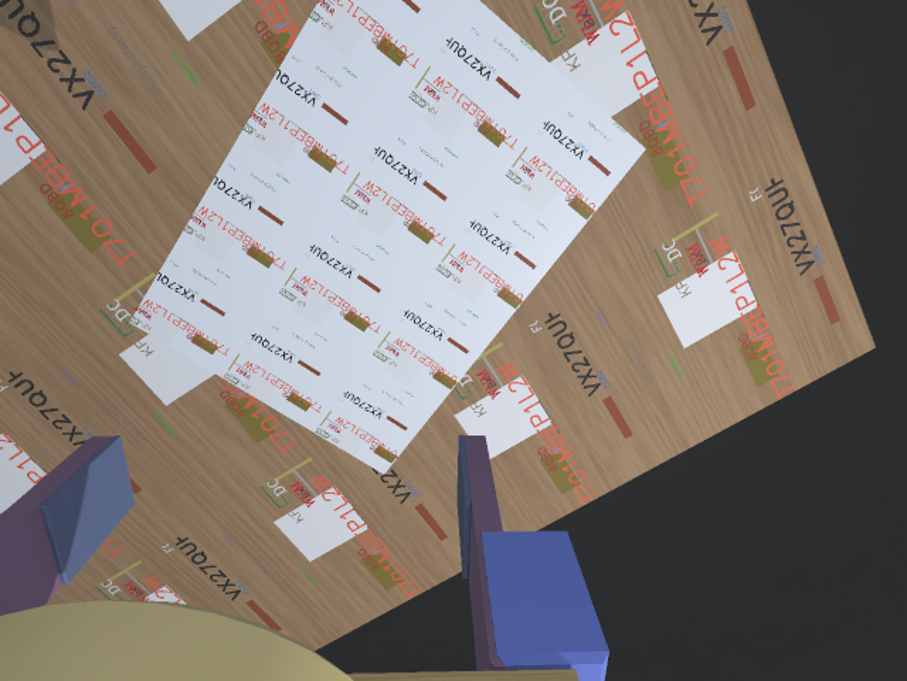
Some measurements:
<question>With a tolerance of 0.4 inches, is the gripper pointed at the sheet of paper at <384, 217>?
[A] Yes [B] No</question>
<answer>B</answer>
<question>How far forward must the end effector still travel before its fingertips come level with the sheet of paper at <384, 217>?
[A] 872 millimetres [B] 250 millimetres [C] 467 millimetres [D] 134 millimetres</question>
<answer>B</answer>
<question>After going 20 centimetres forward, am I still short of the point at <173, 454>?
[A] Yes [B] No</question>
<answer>A</answer>
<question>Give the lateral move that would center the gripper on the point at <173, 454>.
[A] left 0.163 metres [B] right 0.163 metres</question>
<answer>A</answer>
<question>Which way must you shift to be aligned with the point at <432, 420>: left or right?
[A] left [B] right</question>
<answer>B</answer>
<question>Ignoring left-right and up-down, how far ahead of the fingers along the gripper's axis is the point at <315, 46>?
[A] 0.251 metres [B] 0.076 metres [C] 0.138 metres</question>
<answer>A</answer>
